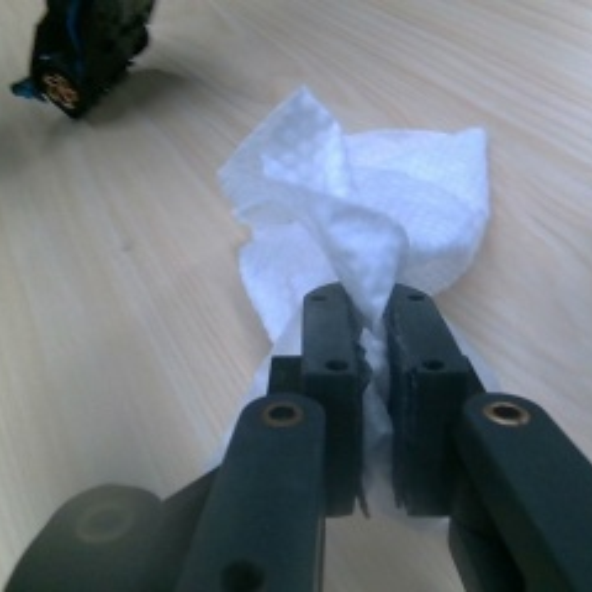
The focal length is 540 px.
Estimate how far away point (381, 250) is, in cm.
10.8
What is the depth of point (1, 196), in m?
0.25
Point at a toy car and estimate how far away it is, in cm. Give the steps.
Location: (90, 30)
Edges: (39, 29), (128, 65)
Span in the image = sqrt((128 - 39)**2 + (65 - 29)**2) = 96 px
True span ~ 4.4 cm
Distance = focal length * true span / span in the image = 540 * 4.4 / 96 = 24.8 cm
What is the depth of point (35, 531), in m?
0.14
